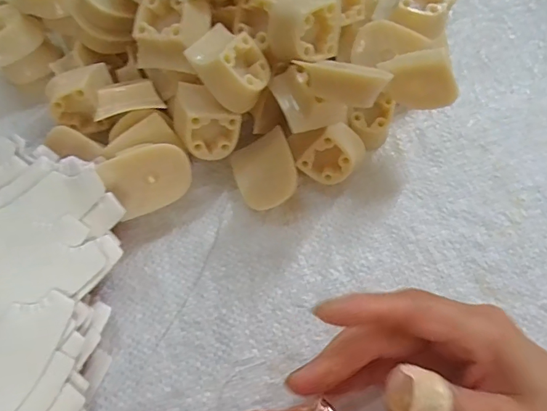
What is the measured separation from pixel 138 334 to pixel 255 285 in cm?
7.1

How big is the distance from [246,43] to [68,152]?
11.8cm

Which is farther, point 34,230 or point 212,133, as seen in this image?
point 212,133

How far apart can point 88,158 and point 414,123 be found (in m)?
0.214

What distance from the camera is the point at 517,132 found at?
312 mm

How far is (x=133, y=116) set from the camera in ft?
0.846

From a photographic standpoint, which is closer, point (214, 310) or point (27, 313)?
point (27, 313)

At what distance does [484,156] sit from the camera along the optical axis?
305mm

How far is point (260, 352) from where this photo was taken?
25.0 centimetres

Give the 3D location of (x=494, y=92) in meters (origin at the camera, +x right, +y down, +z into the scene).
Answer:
(0.161, -0.082, 0.326)

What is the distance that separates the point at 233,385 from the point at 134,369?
0.055m

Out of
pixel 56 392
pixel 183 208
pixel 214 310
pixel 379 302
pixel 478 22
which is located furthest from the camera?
pixel 478 22

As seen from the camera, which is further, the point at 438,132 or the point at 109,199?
the point at 438,132

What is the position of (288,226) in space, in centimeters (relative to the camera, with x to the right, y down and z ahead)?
(0.9, 1.3, 28.2)

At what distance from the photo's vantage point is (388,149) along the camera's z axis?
1.002 feet

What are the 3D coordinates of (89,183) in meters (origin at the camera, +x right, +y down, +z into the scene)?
(-0.095, -0.011, 0.232)

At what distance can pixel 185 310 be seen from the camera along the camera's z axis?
0.260m

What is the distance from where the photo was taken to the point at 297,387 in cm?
19.7

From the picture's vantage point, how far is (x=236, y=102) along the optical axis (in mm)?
248

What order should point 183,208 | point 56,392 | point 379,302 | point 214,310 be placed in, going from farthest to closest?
point 183,208, point 214,310, point 56,392, point 379,302

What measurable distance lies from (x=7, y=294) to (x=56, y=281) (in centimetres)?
2.4

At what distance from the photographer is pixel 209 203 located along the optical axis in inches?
11.36

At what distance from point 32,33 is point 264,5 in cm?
15.7
